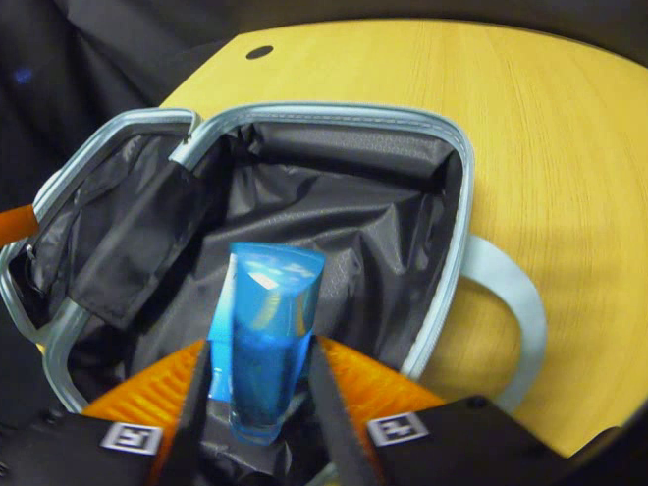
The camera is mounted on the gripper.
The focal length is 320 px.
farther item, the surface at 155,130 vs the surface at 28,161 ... the surface at 28,161
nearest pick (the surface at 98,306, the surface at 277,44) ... the surface at 98,306
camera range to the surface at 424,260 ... 21 cm
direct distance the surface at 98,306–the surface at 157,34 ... 69 cm
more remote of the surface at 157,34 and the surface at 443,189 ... the surface at 157,34
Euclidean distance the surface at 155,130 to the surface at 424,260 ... 31 cm
